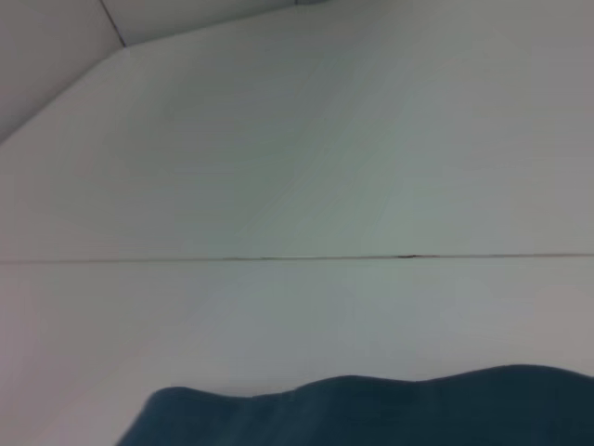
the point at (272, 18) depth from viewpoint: 89.9 cm
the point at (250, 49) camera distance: 81.9 cm
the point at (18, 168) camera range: 75.9 cm
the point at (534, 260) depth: 33.1 cm
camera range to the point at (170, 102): 76.0 cm
